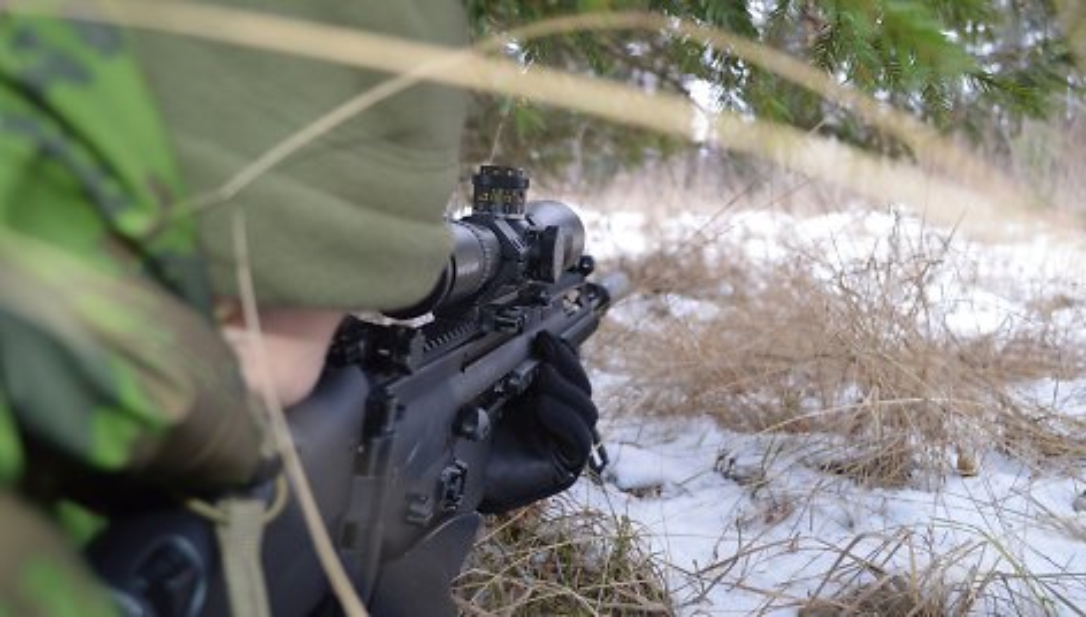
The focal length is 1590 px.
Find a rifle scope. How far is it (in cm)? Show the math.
Pixel: (505, 245)
Endpoints: (394, 316), (567, 206)
Apparent size = sqrt((567 - 394)^2 + (316 - 206)^2) = 205 px
Actual size ≈ 16.2 cm
Distance from the camera = focal length * actual size / apparent size = 1590 * 16.2 / 205 = 125.6 cm
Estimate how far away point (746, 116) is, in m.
1.256
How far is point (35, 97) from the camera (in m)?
0.749
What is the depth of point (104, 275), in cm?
75.1
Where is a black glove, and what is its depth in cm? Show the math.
Pixel: (541, 431)
Endpoints: (509, 509), (574, 351)
Apparent size = sqrt((574 - 509)^2 + (509 - 351)^2) = 171 px
Actual size ≈ 13.8 cm
Distance from the camera = focal length * actual size / apparent size = 1590 * 13.8 / 171 = 128.3 cm
